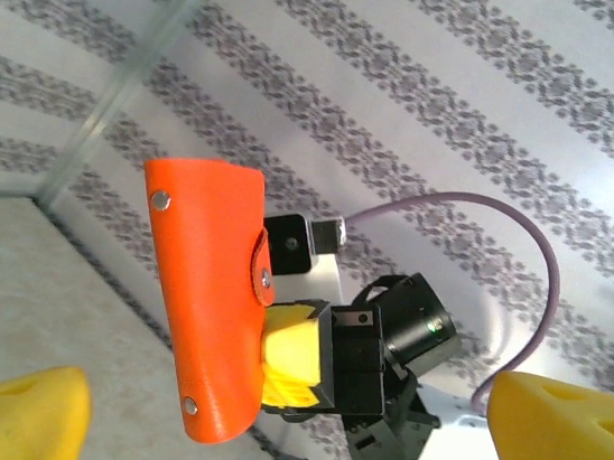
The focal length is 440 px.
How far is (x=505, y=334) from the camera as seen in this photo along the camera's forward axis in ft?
2.362

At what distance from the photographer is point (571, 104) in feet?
2.243

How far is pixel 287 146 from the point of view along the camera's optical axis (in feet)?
2.567

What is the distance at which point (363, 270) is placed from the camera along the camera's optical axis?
2.507 feet

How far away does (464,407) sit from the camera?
406 mm

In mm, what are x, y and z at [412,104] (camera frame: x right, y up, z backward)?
(173, 206, -732)

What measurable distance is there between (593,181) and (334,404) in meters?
0.619

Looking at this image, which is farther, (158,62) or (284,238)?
(158,62)

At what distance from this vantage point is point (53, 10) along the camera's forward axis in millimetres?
634

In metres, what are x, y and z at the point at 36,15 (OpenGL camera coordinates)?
(-0.394, 0.314, -0.617)

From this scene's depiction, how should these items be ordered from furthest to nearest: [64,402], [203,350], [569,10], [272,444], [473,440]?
1. [272,444]
2. [569,10]
3. [473,440]
4. [203,350]
5. [64,402]

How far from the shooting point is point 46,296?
652mm

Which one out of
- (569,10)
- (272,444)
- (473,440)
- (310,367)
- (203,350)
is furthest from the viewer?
(272,444)

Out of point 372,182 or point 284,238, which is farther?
point 372,182

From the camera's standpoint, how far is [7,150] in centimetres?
74.2

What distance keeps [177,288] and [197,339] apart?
20mm

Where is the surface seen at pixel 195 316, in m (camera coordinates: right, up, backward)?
(-0.039, -0.030, -0.153)

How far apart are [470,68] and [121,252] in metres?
0.715

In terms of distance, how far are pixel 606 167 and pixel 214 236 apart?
0.715m

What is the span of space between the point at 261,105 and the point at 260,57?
8.6 centimetres

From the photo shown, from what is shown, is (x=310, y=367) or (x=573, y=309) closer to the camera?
(x=310, y=367)

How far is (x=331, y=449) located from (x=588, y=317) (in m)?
0.477

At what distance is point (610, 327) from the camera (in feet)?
2.257
